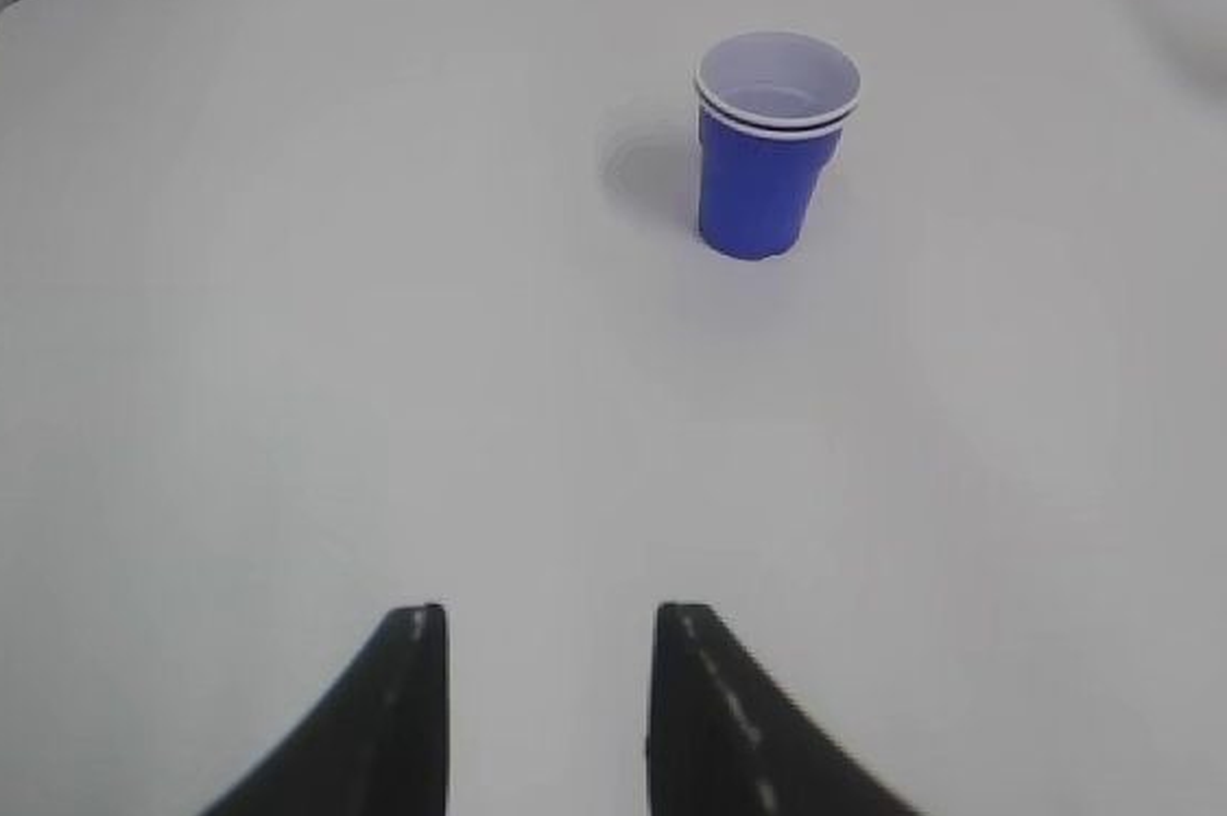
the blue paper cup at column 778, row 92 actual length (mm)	102
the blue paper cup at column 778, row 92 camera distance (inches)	20.2
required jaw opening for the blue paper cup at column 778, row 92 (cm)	5.9
